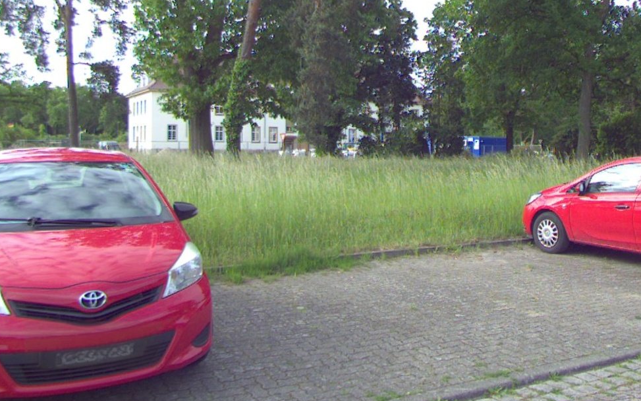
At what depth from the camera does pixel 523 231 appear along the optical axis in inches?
402

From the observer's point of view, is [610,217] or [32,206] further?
[610,217]

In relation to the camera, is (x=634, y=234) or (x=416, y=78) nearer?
(x=634, y=234)

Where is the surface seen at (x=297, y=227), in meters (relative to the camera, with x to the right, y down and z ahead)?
(-0.32, 0.37, 9.40)

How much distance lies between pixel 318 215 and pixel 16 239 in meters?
5.85

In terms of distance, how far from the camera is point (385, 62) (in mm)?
54620

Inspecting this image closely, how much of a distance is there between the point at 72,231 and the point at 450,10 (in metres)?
51.7

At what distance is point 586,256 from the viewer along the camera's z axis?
8.90 m

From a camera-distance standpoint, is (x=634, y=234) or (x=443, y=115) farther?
(x=443, y=115)

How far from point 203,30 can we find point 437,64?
28.5 meters

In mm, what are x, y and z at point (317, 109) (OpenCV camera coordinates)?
(-114, -3502, 25789)

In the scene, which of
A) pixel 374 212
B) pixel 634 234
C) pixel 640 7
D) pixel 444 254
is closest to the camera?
pixel 634 234

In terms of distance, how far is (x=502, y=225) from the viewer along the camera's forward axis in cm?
1047

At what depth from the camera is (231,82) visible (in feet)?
90.3

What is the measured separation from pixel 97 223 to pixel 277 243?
419cm

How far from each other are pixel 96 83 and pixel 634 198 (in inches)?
1547

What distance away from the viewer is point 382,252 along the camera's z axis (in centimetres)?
911

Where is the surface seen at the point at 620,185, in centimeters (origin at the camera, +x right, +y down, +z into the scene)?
(401, -19, 847)

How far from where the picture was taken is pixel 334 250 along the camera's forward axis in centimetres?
876

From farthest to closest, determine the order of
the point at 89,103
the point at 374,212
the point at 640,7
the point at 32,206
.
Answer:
the point at 89,103
the point at 640,7
the point at 374,212
the point at 32,206

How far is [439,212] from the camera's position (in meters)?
10.5

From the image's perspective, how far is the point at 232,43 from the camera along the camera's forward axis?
103 feet

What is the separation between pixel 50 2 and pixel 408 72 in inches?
1141
